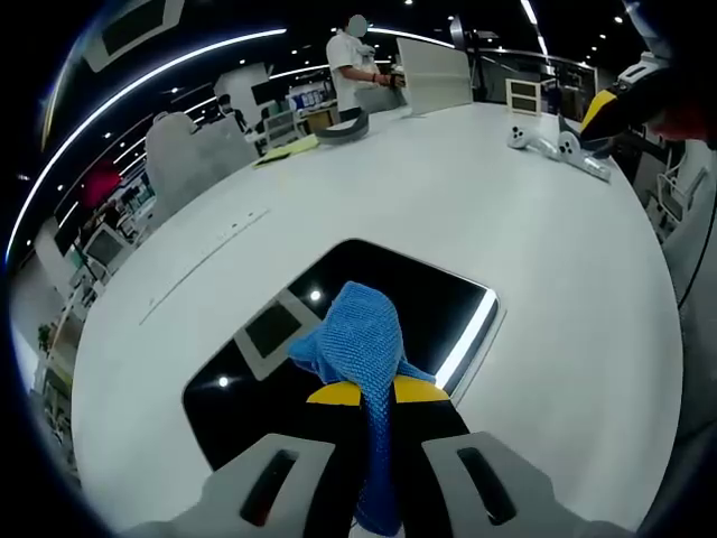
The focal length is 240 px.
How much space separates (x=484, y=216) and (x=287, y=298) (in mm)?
214

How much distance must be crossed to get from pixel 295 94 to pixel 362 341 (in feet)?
20.02

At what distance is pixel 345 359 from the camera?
0.11 meters

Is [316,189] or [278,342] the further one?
[316,189]

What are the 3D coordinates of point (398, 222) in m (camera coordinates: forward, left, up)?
(0.251, -0.028, 0.056)

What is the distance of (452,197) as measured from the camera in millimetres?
270

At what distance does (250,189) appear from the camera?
49.4cm

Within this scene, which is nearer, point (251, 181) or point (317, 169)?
point (317, 169)

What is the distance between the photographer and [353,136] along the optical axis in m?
0.59

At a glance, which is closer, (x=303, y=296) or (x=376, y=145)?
(x=303, y=296)

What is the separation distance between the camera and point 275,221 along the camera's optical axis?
0.32 metres

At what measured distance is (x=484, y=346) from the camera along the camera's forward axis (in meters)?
0.13

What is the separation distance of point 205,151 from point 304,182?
2.277 ft

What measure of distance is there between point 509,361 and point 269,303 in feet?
0.63

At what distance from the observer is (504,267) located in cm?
17.7

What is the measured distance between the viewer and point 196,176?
2.276 feet

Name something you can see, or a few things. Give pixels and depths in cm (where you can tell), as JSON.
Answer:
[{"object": "yellow sheet", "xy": [286, 150], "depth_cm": 72.3}, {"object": "person", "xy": [356, 67]}, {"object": "white worktop", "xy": [471, 202], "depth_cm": 25.5}, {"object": "white board", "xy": [434, 74], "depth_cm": 76.9}, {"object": "grey curved band", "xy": [342, 128]}, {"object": "blue cloth", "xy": [356, 336], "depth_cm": 11.4}]

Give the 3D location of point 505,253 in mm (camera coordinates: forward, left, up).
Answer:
(187, -119, 18)
